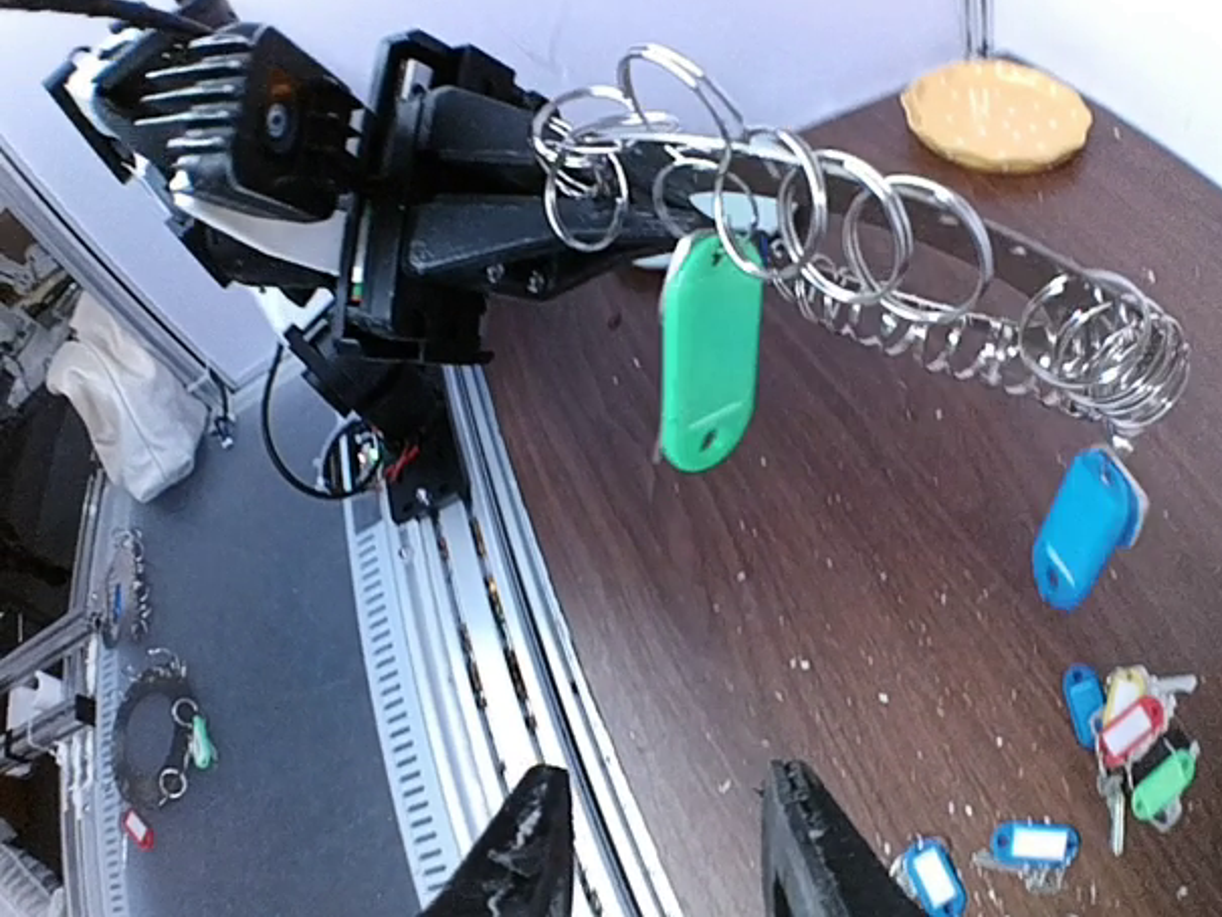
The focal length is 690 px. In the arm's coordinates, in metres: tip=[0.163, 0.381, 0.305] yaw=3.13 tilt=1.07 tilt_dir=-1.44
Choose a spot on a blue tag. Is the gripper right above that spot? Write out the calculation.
Blue tag: at (1083, 693)
Where the gripper would land: (807, 839)
Error right in the picture ≈ 0.165 m
Error up in the picture ≈ 0.053 m
Picture right, in the arm's axes = (cos(yaw), sin(yaw)) = (cos(3.13), sin(3.13)) = (-1.000, 0.012)
Picture up, in the arm's axes = (-sin(yaw), cos(yaw)) = (-0.012, -1.000)
Move = error right × picture right + error up × picture up = 0.165 × (-1.000, 0.012) + 0.053 × (-0.012, -1.000) = (-0.166, -0.051) m
Target = tip + move = (0.163, 0.381) + (-0.166, -0.051) = (-0.003, 0.330) m
Distance to move = √((-0.166)² + (-0.051)²) = 0.174 m
Lined up (within 0.02 m)? 0.174 ≥ 0.02, so no
